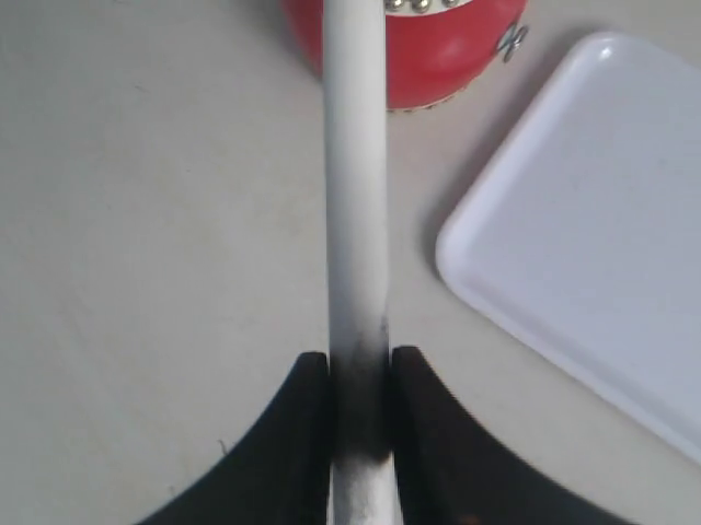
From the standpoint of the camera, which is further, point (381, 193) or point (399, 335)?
point (399, 335)

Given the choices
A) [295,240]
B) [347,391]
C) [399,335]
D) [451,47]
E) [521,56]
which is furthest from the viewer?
[521,56]

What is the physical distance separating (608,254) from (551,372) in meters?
0.075

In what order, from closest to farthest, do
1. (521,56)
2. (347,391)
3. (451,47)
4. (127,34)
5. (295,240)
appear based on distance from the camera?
(347,391) → (451,47) → (295,240) → (521,56) → (127,34)

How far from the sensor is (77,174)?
0.353 m

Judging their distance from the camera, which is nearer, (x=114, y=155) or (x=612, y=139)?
(x=612, y=139)

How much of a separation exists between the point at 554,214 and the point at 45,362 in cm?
31.1

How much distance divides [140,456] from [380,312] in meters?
0.251

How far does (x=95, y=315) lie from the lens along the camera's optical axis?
1.066 ft

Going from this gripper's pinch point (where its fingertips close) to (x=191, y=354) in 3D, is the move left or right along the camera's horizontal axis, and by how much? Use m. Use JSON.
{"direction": "left", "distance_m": 0.093}

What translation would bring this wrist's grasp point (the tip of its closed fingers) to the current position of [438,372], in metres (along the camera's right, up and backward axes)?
(0.049, -0.040, -0.181)

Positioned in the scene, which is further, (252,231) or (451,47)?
(252,231)

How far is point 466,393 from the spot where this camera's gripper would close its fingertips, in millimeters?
195

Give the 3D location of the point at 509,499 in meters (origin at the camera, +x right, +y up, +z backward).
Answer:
(0.019, -0.030, -0.064)

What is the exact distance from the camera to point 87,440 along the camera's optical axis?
304 mm

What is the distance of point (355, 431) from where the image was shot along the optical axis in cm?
10.5

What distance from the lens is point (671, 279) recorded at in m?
0.304

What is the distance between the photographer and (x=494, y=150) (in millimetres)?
335

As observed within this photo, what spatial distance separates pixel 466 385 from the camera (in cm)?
29.8

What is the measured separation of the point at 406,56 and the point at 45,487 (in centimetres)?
30.3

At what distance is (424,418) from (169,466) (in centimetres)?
25.6

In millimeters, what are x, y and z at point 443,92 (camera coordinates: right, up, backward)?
(56, 88, -319)

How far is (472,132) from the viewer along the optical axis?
0.340 metres

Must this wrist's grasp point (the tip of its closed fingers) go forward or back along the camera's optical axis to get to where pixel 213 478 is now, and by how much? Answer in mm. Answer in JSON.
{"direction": "back", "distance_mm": 48}

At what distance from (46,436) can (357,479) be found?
27.2cm

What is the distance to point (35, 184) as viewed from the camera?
13.91 inches

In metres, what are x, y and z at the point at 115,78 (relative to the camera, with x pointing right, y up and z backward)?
(-0.159, 0.112, -0.373)
